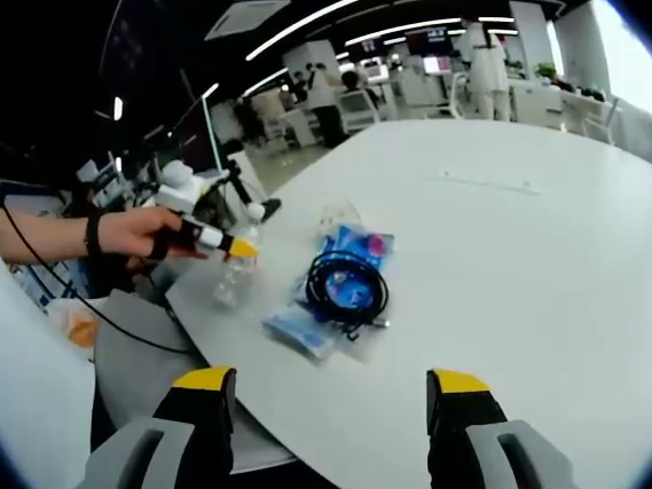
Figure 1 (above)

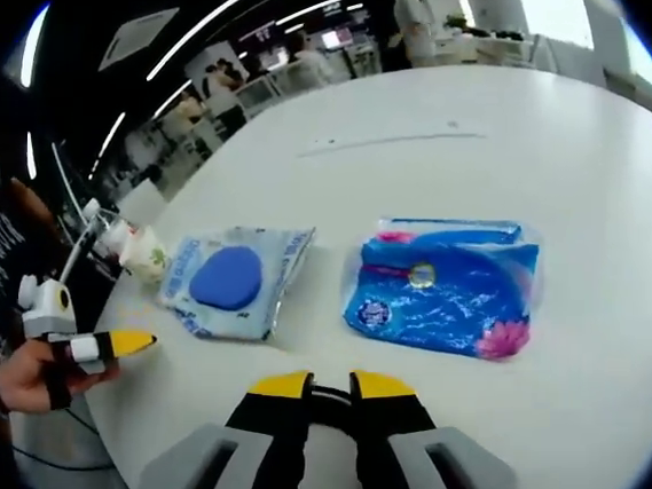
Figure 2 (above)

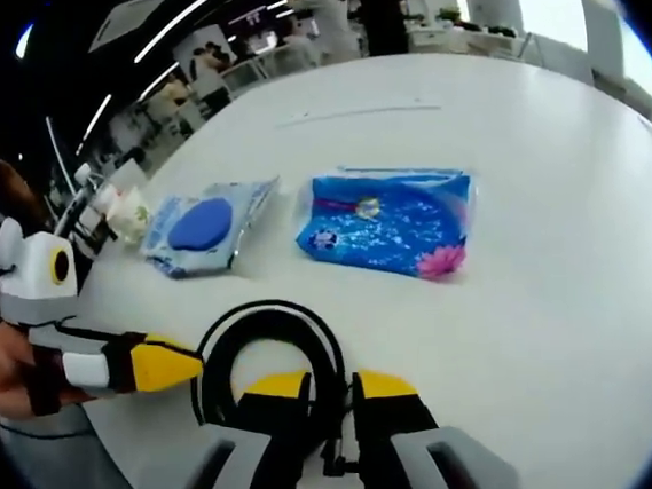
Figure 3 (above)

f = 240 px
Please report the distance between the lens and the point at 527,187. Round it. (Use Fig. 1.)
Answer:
About 38 centimetres
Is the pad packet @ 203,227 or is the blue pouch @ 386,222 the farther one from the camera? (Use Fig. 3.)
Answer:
The pad packet
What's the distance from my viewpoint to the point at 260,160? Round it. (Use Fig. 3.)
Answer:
About 34 centimetres
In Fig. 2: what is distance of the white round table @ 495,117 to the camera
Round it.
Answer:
About 28 centimetres
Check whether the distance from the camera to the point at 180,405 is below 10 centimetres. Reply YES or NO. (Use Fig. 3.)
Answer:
NO
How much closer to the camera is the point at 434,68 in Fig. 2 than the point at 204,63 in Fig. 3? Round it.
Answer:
151 centimetres
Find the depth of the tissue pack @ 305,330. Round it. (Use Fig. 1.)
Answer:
About 30 centimetres
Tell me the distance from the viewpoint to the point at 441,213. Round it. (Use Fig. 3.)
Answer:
About 17 centimetres
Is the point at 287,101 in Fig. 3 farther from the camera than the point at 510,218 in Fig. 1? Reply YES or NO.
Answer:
YES
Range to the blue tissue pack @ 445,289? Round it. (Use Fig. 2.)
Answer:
About 15 centimetres
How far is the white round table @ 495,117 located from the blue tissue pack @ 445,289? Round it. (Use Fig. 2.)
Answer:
About 34 centimetres
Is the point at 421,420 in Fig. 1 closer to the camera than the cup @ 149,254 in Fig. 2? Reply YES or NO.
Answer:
YES
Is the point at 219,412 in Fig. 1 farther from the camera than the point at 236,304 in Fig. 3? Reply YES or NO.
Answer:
NO
